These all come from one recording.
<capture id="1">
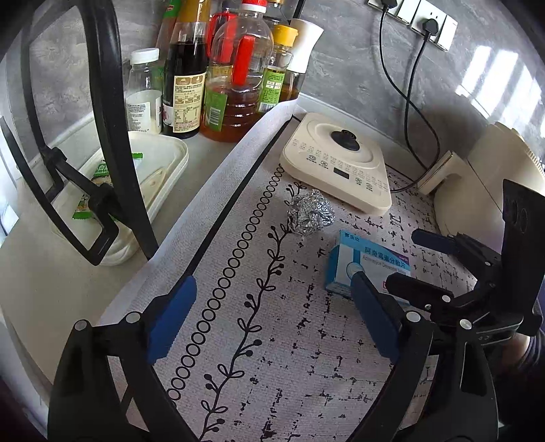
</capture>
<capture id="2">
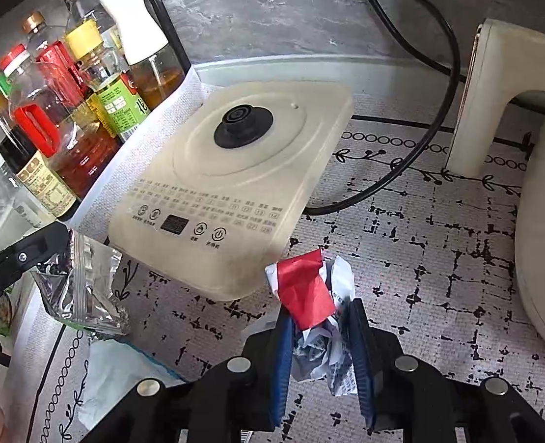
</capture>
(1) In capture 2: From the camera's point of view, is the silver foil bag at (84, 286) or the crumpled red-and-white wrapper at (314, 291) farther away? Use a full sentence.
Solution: When the crumpled red-and-white wrapper at (314, 291) and the silver foil bag at (84, 286) are compared by camera distance, the farther is the silver foil bag.
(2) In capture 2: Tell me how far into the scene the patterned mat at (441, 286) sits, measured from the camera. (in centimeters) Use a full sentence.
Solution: Relative to the camera, the patterned mat at (441, 286) sits at a depth of 15.9 cm.
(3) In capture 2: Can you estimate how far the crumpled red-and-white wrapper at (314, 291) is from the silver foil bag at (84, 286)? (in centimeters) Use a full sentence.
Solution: distance from the silver foil bag at (84, 286) to the crumpled red-and-white wrapper at (314, 291) is roughly 16.3 cm
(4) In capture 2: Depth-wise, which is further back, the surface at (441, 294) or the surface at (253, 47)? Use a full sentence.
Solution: Of the surface at (441, 294) and the surface at (253, 47), the one with the larger depth is the surface at (253, 47).
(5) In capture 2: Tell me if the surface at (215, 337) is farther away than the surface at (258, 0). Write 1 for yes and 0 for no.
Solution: 0
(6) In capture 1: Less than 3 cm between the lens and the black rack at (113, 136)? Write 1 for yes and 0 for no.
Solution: 0
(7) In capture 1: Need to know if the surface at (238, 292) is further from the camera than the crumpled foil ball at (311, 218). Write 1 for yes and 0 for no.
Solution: 0
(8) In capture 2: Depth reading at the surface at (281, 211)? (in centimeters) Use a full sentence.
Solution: The depth of the surface at (281, 211) is 19.4 cm.
